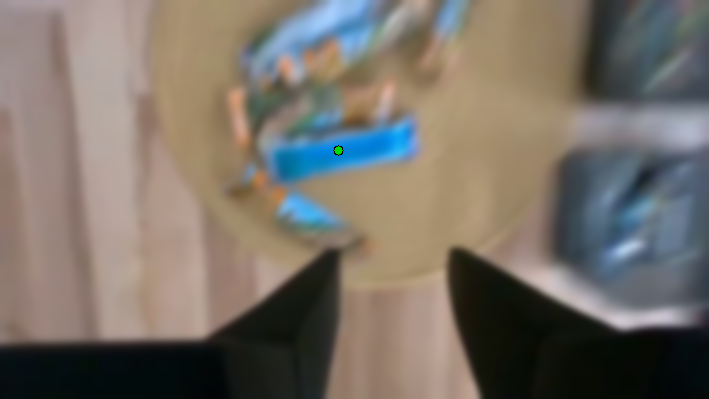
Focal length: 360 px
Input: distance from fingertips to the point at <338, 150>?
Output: ~201 mm
